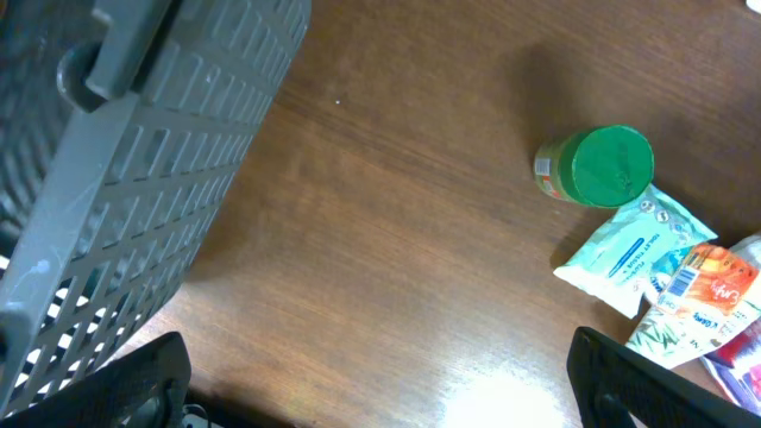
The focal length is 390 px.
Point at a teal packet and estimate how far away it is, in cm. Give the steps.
Position in the image: (651, 230)
Opposite edges: (592, 295), (683, 207)
Apparent span = sqrt((683 - 592)^2 + (295 - 207)^2) = 127 px
Actual span ≈ 11.7 cm
Distance = focal length * actual span / apparent span = 390 * 11.7 / 127 = 35.9 cm
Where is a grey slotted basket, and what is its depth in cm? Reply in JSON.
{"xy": [151, 152], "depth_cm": 17.6}
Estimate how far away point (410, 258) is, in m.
0.398
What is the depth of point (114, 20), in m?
0.112
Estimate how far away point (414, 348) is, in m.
0.412
